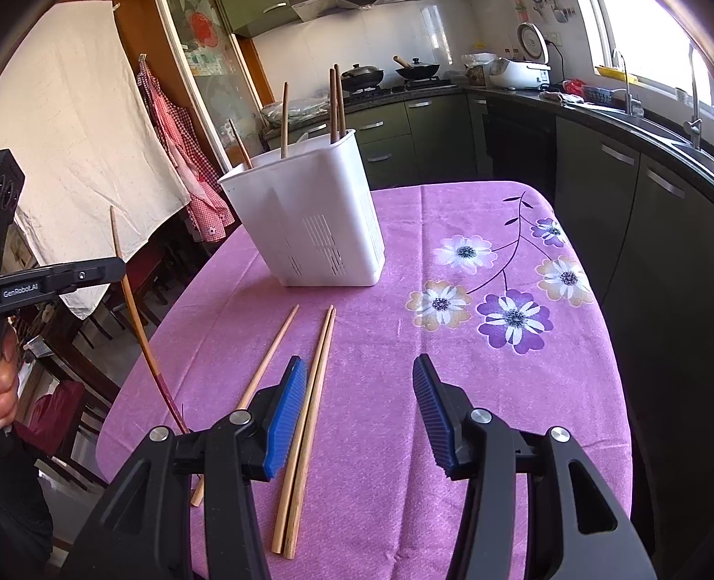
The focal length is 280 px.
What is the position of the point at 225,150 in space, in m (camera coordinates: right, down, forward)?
(-0.628, -0.674, 1.125)

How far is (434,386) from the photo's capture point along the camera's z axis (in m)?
0.090

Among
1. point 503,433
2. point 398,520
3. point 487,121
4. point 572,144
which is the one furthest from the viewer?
point 487,121

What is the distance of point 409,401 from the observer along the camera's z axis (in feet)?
0.654

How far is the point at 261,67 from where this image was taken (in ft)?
5.094

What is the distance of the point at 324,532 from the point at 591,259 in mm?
1042

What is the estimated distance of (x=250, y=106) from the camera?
141.6 centimetres

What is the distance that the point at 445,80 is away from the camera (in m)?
1.509

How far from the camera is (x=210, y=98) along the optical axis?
3.277 ft

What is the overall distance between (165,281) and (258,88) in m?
1.866

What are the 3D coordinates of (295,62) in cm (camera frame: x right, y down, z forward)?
(-45.8, -171.5, 156.0)

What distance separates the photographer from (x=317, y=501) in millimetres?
156

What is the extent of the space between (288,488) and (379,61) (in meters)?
2.333

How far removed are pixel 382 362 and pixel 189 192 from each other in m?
1.230

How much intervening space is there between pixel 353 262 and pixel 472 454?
0.236 metres

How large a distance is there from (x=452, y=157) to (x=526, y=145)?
0.760 metres

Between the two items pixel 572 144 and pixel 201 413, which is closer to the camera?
pixel 201 413

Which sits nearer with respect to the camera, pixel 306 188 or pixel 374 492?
pixel 374 492

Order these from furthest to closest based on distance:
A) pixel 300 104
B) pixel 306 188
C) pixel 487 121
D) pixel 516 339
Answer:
pixel 300 104
pixel 487 121
pixel 306 188
pixel 516 339

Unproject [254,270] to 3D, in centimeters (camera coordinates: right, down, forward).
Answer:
(-15.5, -3.0, 40.6)

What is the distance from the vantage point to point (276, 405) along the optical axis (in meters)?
0.083

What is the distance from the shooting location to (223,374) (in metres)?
0.269

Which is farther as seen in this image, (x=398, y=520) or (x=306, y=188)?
(x=306, y=188)
